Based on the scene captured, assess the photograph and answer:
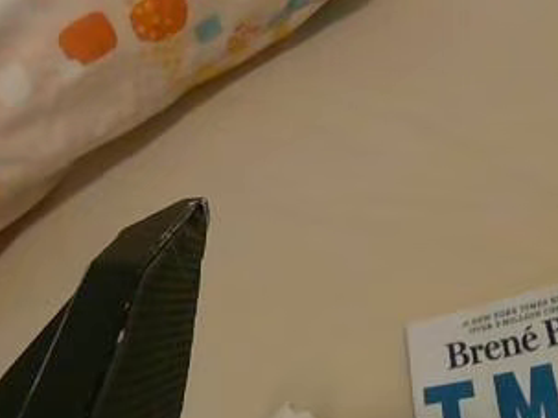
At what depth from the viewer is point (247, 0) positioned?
45.1cm

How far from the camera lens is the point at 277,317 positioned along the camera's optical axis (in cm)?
40.8

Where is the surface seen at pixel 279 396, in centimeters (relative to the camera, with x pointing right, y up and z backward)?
(0.1, -9.2, -38.3)

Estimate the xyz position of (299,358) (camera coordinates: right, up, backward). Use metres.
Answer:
(0.011, -0.076, -0.392)

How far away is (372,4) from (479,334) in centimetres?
27.9

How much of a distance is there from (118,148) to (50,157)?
0.067m

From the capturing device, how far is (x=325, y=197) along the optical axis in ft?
1.462

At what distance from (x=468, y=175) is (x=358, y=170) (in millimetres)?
67

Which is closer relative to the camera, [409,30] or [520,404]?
[520,404]

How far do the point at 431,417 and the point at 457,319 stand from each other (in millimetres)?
48

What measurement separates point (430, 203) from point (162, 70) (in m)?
0.175

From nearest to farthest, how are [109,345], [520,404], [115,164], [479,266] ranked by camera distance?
[109,345]
[520,404]
[479,266]
[115,164]

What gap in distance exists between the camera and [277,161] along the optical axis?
0.467 metres

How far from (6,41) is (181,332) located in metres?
0.344

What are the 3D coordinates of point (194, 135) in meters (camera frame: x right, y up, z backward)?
(-0.053, 0.047, -0.486)

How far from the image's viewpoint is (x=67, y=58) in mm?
414

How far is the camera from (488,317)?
36.2 cm

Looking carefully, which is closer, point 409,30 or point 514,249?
point 514,249

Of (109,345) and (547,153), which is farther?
(547,153)

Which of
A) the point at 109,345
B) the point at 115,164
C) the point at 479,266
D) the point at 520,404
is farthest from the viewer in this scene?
the point at 115,164

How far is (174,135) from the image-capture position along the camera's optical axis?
0.488 metres

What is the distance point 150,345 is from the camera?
0.088 m

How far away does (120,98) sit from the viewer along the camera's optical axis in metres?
0.437
